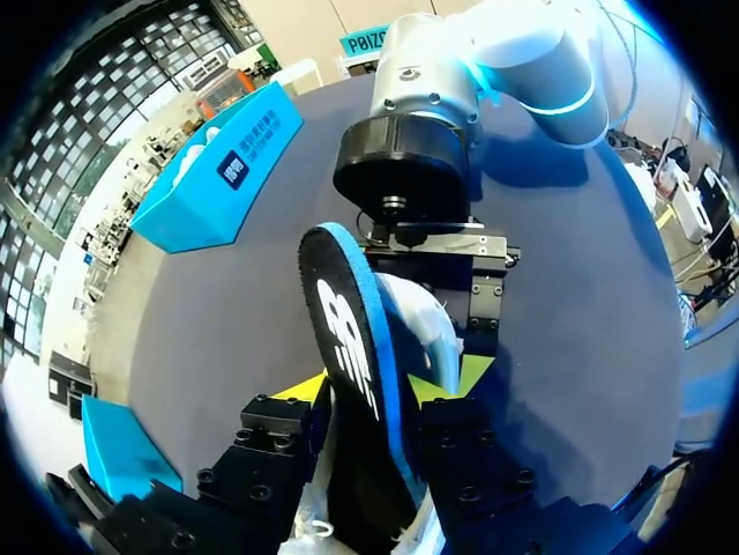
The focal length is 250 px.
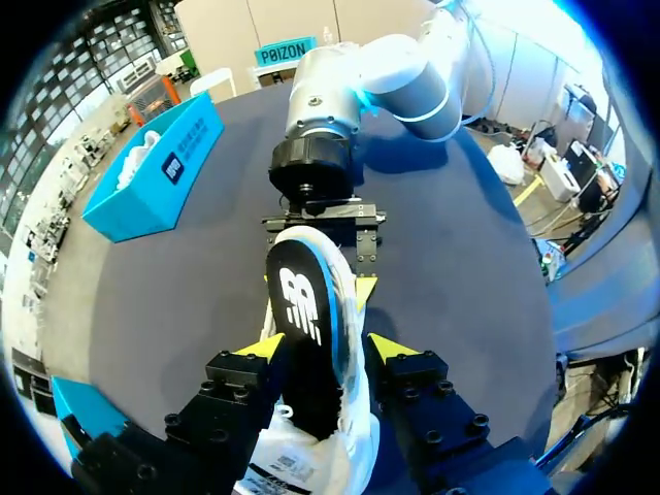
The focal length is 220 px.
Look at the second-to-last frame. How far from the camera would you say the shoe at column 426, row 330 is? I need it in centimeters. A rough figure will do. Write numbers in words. eleven centimetres
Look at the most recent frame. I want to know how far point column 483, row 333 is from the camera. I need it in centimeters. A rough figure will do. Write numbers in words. twenty centimetres
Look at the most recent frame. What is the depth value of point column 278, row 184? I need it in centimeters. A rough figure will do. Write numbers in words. eighteen centimetres
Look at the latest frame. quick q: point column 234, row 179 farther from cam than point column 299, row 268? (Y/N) Y
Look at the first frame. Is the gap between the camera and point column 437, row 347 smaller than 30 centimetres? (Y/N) Y
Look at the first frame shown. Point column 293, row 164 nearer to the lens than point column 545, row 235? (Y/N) N
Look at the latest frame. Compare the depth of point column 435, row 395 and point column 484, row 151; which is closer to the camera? point column 435, row 395
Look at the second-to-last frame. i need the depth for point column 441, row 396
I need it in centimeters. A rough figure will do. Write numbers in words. nine centimetres
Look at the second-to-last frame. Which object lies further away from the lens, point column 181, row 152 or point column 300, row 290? point column 181, row 152
